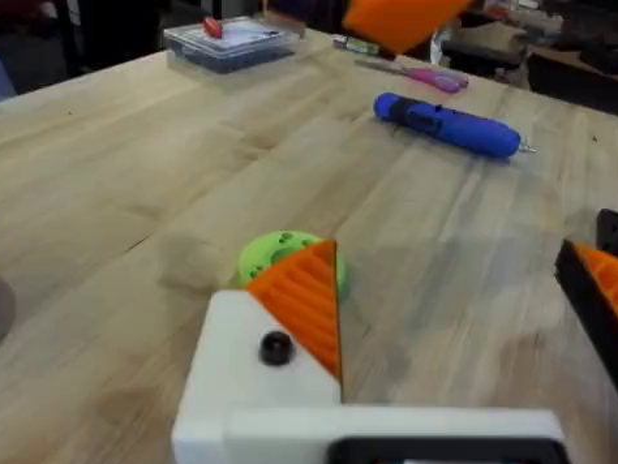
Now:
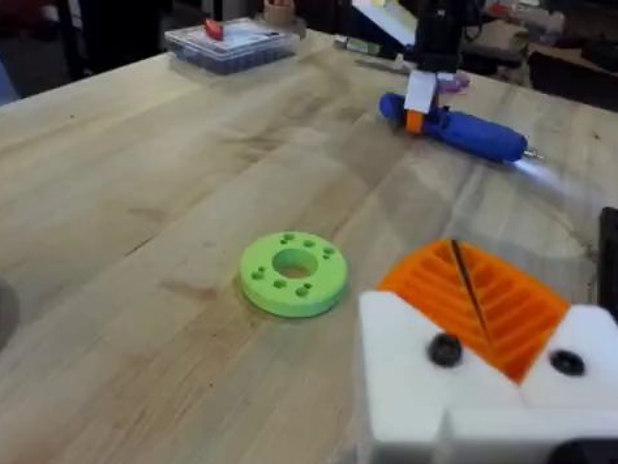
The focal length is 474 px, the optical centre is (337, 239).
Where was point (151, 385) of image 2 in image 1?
[148, 383]
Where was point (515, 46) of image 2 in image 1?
[514, 48]
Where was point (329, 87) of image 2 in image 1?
[328, 87]
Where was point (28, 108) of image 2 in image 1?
[25, 105]
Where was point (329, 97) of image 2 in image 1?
[328, 96]
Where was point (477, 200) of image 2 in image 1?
[476, 200]
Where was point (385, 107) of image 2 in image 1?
[382, 107]
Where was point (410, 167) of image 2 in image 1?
[409, 166]
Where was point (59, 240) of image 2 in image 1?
[56, 237]
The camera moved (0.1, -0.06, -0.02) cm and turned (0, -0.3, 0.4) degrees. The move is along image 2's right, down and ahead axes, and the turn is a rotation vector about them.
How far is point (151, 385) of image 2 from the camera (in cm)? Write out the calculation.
Same point in image 1: (148, 383)
Lens distortion: small
Without the rotation = (148, 383) rotated by (0, 0.3, -0.4) degrees = (152, 384)
Shift in x = 152 - 151 = 1 px, too small to triangulate
Depth by eye ≈ 30.8 cm
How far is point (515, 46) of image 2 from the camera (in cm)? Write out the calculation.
Same point in image 1: (514, 48)
Lens distortion: small
Without the rotation = (514, 48) rotated by (0, 0.3, -0.4) degrees = (515, 46)
Shift in x = 515 - 515 = 0 px, too small to triangulate
Depth by eye ≈ 148.6 cm
